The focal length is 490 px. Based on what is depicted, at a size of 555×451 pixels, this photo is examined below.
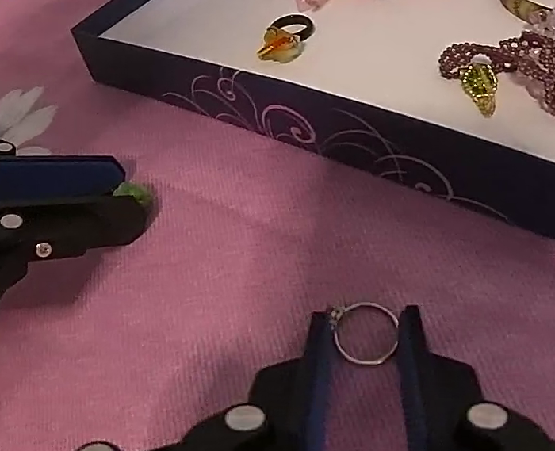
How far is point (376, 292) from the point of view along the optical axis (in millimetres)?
135

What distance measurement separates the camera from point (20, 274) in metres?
0.130

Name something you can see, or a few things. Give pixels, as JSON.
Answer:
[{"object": "thin silver ring", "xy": [367, 333]}]

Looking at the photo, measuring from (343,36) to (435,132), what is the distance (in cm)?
11.0

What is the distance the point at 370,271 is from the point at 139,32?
0.199m

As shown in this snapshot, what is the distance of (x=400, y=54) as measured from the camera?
0.200 m

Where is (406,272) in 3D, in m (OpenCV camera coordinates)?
(0.037, 0.014, 0.137)

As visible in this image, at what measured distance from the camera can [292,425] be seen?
7.9cm

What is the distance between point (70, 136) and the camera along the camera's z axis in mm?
218

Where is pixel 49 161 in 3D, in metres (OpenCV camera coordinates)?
(-0.085, -0.022, 0.164)

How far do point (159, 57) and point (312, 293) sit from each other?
0.380 feet

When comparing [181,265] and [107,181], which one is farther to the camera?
[107,181]

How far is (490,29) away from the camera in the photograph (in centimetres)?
20.0

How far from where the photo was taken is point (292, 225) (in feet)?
0.514

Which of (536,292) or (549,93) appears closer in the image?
(536,292)

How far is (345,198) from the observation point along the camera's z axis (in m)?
0.158

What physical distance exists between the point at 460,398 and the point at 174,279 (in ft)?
0.326

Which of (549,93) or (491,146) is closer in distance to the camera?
(491,146)
